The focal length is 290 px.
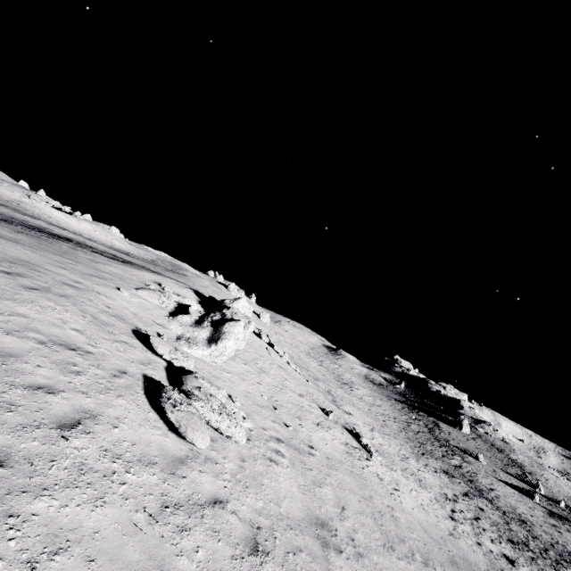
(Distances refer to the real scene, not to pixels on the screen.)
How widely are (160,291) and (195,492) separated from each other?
43.0 feet

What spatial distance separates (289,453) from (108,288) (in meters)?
10.6

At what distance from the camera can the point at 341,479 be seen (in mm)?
12680

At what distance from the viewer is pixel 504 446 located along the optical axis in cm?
6319

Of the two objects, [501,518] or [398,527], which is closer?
[398,527]

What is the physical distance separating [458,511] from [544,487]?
4587cm

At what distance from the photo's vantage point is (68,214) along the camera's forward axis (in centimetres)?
4150

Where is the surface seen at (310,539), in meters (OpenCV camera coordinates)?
(0.61, 6.35, 7.14)

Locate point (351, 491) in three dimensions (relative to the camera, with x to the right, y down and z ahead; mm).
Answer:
(2859, 8846, 12281)

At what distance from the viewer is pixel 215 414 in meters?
8.58

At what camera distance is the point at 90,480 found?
4.47 m

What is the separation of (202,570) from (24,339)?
6.00 metres

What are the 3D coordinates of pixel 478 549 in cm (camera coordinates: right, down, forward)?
(1082, 1477, 1600)

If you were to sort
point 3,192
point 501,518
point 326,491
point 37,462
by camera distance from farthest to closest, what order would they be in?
point 3,192 > point 501,518 > point 326,491 > point 37,462

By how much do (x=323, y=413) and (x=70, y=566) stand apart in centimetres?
1887

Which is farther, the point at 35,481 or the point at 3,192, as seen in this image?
the point at 3,192

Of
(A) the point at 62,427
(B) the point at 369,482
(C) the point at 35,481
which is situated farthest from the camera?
(B) the point at 369,482

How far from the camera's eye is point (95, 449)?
5023mm

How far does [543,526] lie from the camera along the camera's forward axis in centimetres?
3061

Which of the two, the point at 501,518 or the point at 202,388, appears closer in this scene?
the point at 202,388

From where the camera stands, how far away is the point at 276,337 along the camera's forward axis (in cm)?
5416

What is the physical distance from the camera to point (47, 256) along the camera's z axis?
12852 mm

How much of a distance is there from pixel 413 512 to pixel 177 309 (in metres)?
17.1
